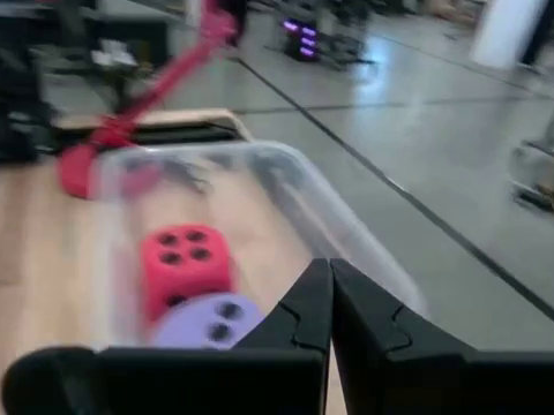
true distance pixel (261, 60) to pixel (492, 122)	2.73 metres
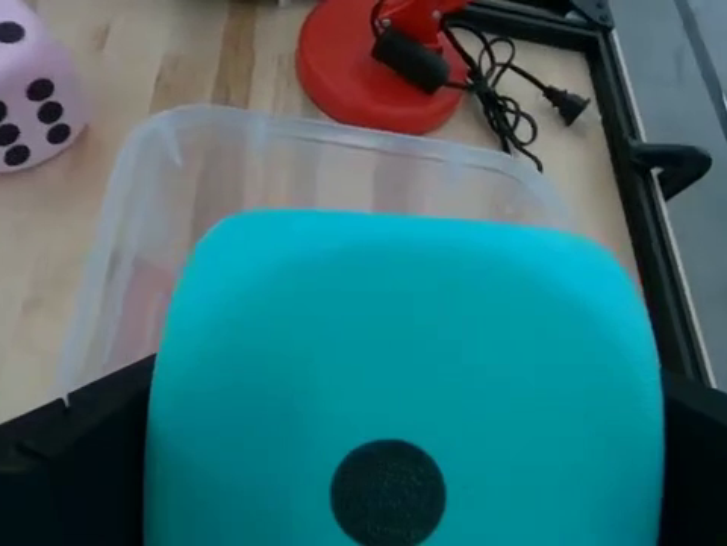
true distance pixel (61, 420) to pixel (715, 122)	2.38 metres
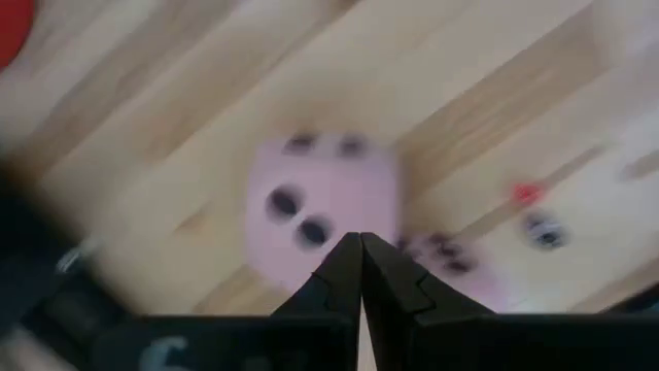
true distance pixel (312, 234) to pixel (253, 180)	0.04 metres
